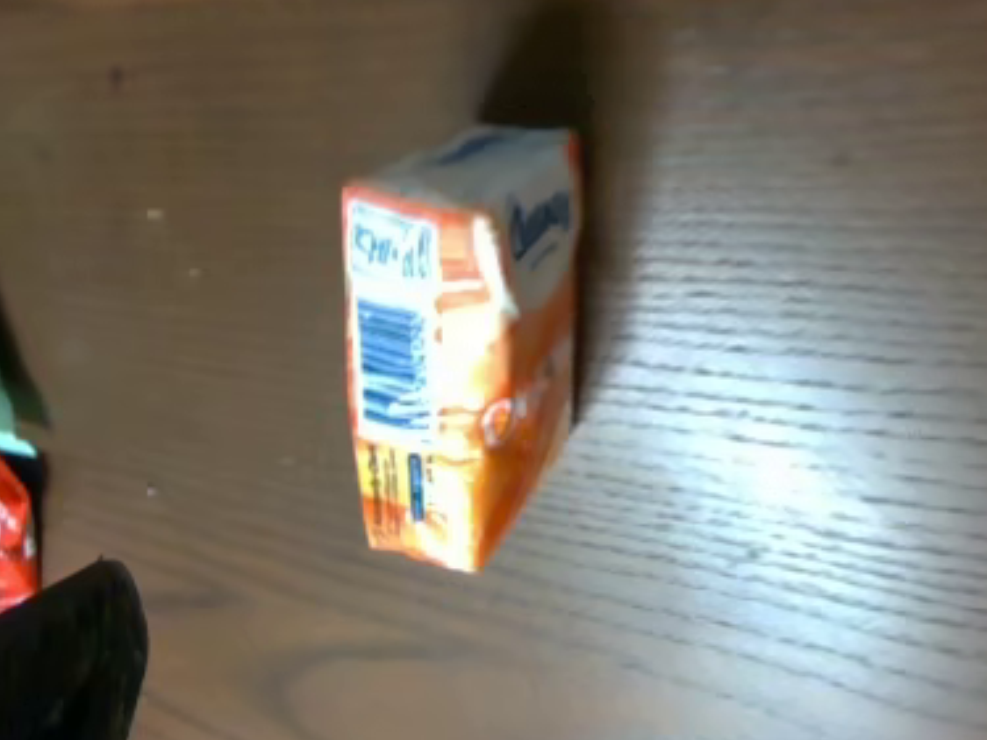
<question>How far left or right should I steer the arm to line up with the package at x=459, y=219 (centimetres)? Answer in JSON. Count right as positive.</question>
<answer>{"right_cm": -1.5}</answer>
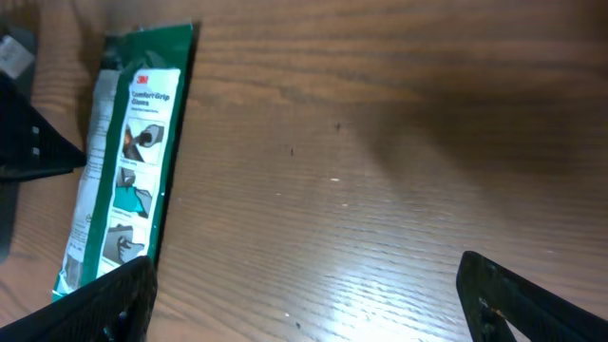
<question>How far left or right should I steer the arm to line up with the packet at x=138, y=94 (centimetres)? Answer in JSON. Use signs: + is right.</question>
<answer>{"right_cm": -15.5}</answer>
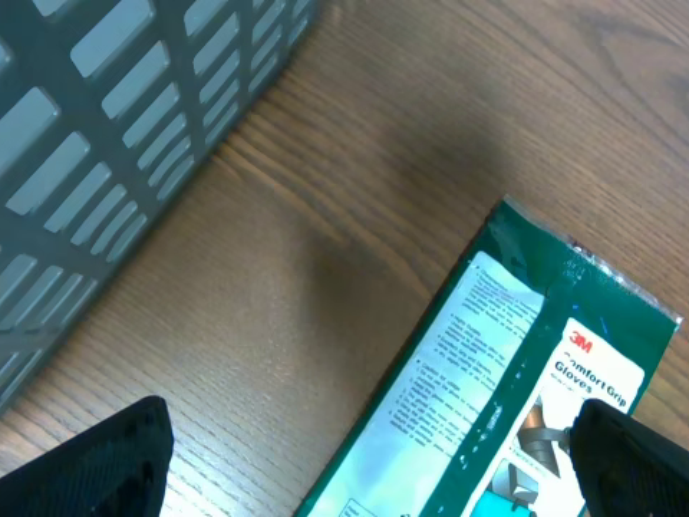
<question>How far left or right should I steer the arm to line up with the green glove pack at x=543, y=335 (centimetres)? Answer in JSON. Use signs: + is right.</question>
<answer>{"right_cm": 10.5}</answer>
